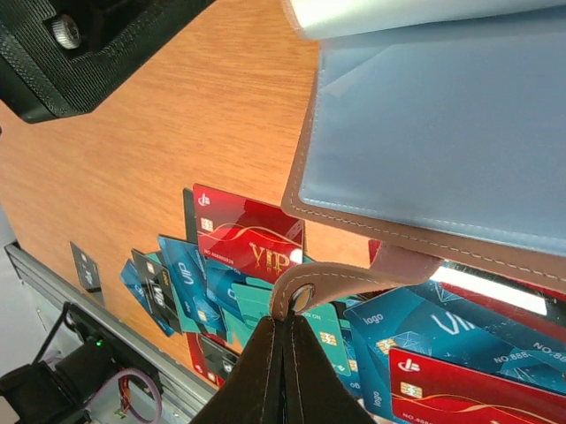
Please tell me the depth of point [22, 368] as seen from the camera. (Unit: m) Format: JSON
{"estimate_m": 0.414}
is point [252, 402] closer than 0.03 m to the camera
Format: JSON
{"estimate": false}
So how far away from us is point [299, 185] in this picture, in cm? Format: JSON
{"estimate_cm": 12.7}
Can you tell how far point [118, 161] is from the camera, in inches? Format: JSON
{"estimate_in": 10.8}
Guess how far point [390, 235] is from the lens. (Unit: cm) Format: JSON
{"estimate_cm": 10.6}
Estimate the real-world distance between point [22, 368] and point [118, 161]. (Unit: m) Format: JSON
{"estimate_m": 0.325}
